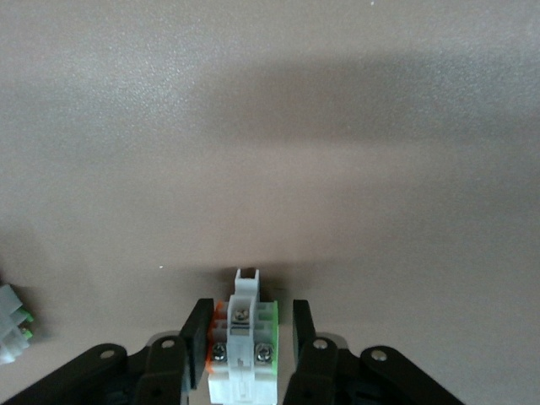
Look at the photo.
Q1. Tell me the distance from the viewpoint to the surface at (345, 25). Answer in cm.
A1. Around 12.6 cm.

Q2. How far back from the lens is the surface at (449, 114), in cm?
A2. Around 13.6 cm.

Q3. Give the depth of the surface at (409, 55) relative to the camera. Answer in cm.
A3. Around 12.9 cm.

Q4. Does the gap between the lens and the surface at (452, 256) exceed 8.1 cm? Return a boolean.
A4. True

